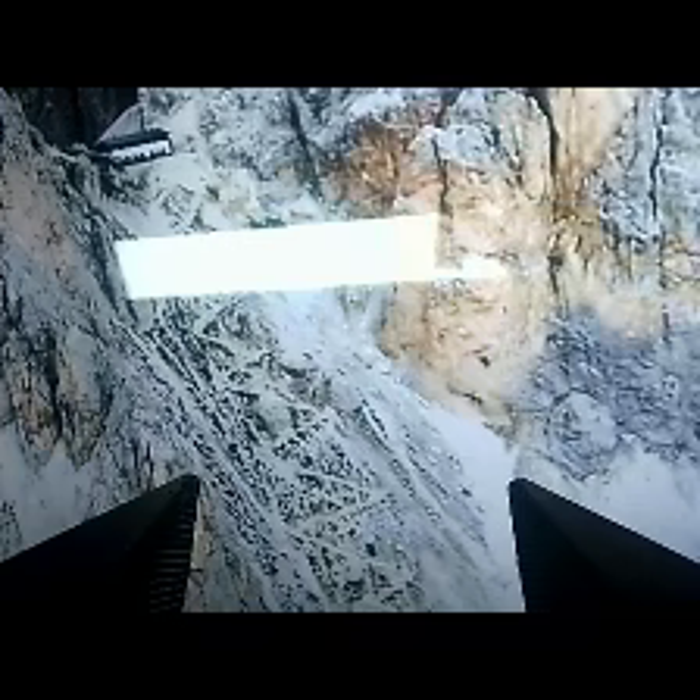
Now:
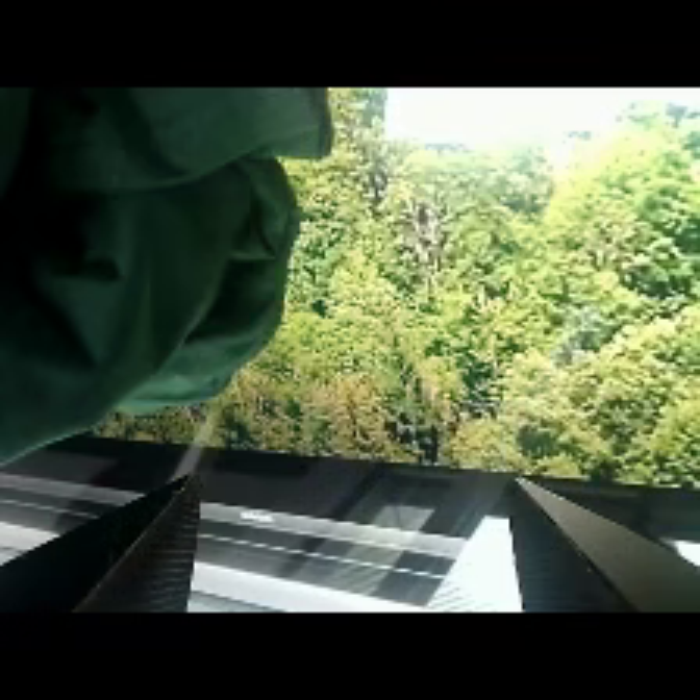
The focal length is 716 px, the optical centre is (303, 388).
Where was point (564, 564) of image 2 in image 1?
on the gripper
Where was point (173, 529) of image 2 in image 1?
on the gripper
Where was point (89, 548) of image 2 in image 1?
on the gripper
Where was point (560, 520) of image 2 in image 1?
on the gripper
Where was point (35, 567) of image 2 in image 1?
on the gripper
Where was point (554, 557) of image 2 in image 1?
on the gripper
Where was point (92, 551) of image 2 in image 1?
on the gripper
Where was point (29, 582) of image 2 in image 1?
on the gripper
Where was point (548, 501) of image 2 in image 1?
on the gripper
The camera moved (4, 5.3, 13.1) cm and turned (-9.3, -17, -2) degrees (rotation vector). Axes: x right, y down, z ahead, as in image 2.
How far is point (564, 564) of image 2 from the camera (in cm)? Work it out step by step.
In image 1: it moves with the camera, so can't triangulate
Depth ≈ 14.0 cm
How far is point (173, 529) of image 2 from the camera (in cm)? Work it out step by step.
In image 1: it moves with the camera, so can't triangulate
Depth ≈ 15.0 cm
